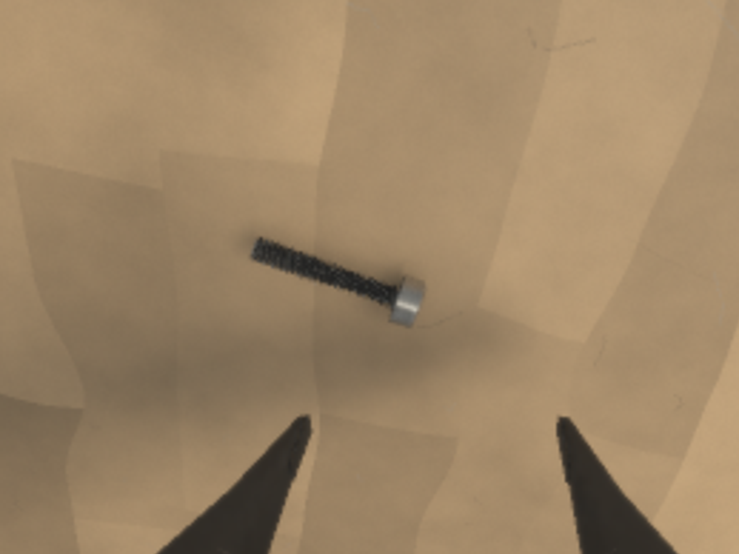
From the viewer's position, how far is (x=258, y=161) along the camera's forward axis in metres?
0.183

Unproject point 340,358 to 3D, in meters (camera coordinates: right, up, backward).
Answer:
(-0.009, -0.028, -0.208)

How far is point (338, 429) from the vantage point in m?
0.221

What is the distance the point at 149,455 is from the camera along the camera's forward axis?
239mm

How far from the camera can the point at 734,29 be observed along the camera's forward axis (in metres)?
0.148

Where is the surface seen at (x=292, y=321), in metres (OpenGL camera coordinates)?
(-0.024, -0.015, -0.204)

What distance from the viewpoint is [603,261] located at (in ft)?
0.587

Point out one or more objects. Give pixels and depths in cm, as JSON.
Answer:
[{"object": "bolt", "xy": [318, 269], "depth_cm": 18.4}]

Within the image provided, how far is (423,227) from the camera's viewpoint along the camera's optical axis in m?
0.183

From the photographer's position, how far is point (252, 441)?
22.9 centimetres

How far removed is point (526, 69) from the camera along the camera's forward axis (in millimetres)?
161
